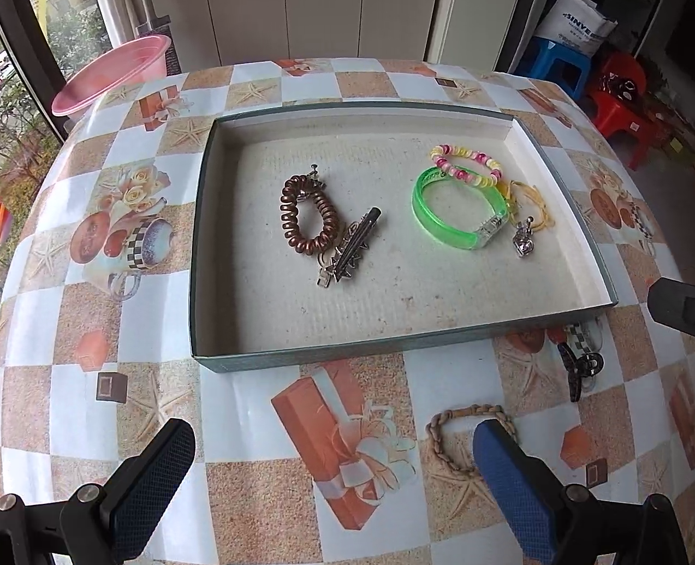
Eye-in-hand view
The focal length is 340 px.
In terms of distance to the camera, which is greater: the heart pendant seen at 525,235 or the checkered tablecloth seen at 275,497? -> heart pendant
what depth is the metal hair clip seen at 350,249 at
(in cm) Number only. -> 21.9
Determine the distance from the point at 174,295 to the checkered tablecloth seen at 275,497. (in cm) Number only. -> 14.9
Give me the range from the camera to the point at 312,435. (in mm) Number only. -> 177
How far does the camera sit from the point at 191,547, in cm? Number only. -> 13.7
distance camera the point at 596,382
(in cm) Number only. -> 20.0
